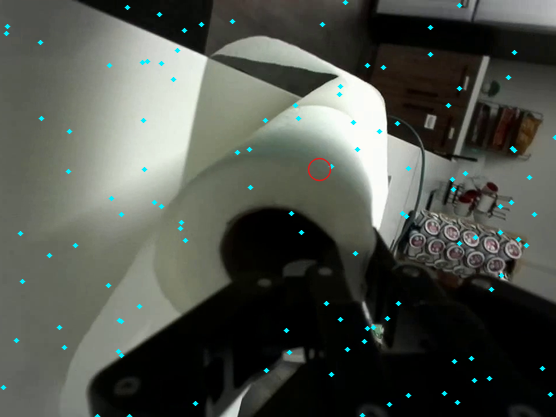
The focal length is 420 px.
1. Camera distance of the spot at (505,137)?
277.0cm
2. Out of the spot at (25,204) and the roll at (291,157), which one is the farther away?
the spot at (25,204)
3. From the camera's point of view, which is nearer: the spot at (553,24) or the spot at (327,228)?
the spot at (327,228)
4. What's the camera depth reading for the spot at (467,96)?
254.5cm
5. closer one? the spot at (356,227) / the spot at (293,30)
the spot at (356,227)
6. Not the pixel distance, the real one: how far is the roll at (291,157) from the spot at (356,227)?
3.3cm
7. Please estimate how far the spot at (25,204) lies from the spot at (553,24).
266.1cm
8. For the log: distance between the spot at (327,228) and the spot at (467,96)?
272.1cm
